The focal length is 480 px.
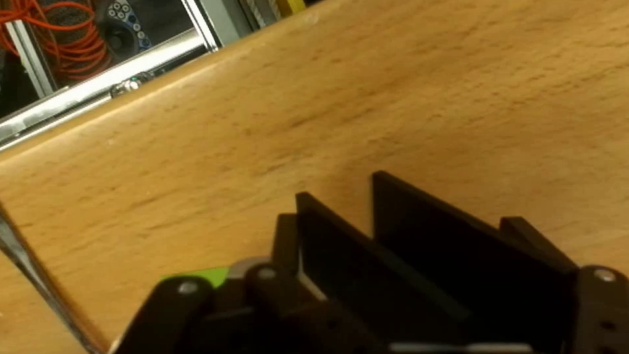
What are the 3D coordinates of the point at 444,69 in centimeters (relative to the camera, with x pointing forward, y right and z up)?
(15.6, 4.2, 3.5)

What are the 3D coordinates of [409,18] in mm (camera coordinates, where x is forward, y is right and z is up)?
(151, 30, 50)

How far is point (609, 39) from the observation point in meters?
0.148

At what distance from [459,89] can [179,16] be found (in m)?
0.985

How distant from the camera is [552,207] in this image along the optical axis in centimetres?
17.1

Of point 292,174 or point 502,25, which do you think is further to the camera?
point 292,174

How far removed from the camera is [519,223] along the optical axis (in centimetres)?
15.5

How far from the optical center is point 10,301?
0.709ft

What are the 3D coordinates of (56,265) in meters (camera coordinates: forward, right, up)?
(0.205, -0.110, -0.038)

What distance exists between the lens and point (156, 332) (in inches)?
3.84

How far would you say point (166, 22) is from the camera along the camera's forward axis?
1029 mm

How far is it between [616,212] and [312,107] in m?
0.113

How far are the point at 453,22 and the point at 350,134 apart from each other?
0.160 feet

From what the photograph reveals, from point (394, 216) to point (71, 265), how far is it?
138mm

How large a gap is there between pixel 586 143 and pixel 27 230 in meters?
0.216

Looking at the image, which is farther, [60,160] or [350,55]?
[60,160]

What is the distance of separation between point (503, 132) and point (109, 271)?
16.5 cm

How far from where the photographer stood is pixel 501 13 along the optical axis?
0.148 m

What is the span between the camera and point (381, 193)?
17.2 cm

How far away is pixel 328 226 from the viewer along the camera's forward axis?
0.502 ft

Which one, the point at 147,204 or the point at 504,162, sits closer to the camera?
the point at 504,162
